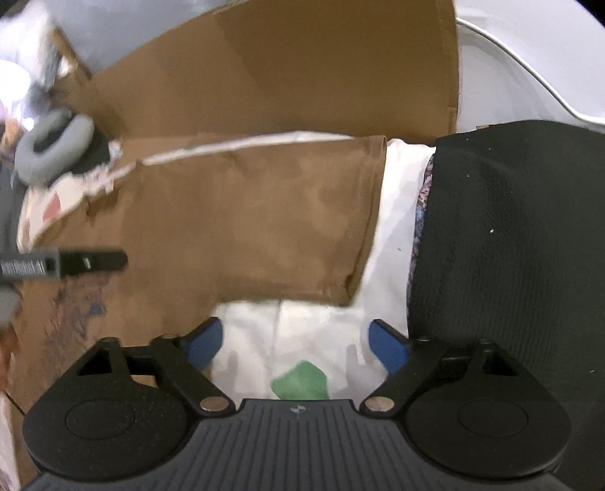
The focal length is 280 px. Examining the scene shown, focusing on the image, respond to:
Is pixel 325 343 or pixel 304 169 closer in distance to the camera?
pixel 325 343

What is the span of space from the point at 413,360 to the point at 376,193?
211 millimetres

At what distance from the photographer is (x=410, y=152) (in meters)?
0.268

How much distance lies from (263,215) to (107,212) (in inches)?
12.31

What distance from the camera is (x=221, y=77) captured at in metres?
0.322

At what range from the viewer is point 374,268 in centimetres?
23.1

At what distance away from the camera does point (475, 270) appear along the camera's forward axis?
0.380 ft

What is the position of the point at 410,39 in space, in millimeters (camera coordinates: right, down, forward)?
(96, -183, 168)

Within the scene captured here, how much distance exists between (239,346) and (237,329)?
0.052 feet

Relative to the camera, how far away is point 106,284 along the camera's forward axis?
31.8cm

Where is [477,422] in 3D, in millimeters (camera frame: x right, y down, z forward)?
(39, 36, 43)

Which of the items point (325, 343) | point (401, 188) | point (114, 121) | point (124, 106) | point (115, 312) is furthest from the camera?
point (114, 121)

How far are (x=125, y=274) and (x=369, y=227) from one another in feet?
0.982

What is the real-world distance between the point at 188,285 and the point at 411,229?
22.8 cm

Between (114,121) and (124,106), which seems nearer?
(124,106)

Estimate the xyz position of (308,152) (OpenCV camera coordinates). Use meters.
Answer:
(0.014, -0.121, 0.314)

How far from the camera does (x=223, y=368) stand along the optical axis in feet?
0.734

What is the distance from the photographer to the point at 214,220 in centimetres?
31.3

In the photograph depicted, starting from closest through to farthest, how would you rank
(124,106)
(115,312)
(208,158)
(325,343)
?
(325,343), (115,312), (208,158), (124,106)

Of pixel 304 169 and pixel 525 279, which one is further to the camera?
pixel 304 169

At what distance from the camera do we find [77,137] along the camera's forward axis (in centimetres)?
48.6

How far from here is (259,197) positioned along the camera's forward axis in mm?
310

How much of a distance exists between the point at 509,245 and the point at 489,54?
0.203m
